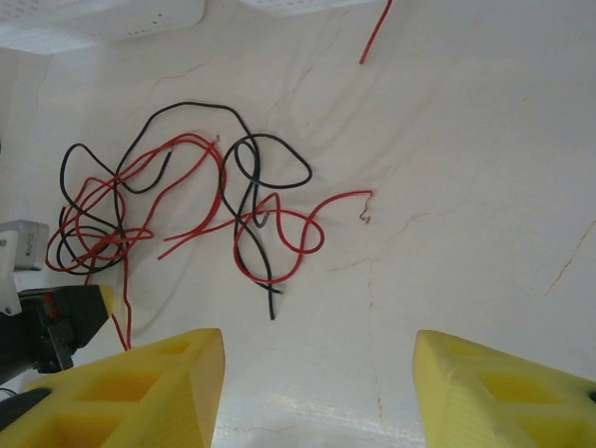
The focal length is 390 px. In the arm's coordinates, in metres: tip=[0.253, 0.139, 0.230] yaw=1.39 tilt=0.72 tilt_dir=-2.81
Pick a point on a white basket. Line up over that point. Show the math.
White basket: pixel (46, 17)
Going straight down, the gripper lands at: (433, 293)
Offset right in the picture ~ -0.318 m
Offset up in the picture ~ 0.244 m
Picture right, in the arm's axes = (cos(yaw), sin(yaw)) = (cos(1.39), sin(1.39)) = (0.180, 0.984)
Picture up, in the arm's axes = (-sin(yaw), cos(yaw)) = (-0.984, 0.180)
Move = offset right * picture right + offset up * picture up = -0.318 * (0.180, 0.984) + 0.244 * (-0.984, 0.180) = (-0.297, -0.269) m
Goal = tip + move = (0.253, 0.139) + (-0.297, -0.269) = (-0.044, -0.130) m
Distance to move = sqrt((-0.297)**2 + (-0.269)**2) = 0.401 m
Lined up to begin with (within 0.02 m)? 0.401 >= 0.02, so no
